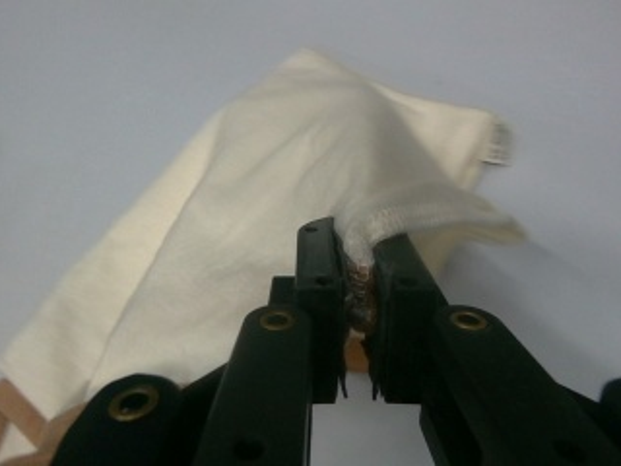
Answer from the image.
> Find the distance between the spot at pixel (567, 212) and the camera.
approx. 17.6 centimeters
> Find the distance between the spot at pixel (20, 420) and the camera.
approx. 16.8 centimeters
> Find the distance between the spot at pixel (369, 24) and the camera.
approx. 24.2 centimeters
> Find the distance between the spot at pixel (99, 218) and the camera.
approx. 21.2 centimeters
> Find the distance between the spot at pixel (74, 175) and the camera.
approx. 22.8 centimeters
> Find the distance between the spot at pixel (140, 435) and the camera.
approx. 5.2 centimeters
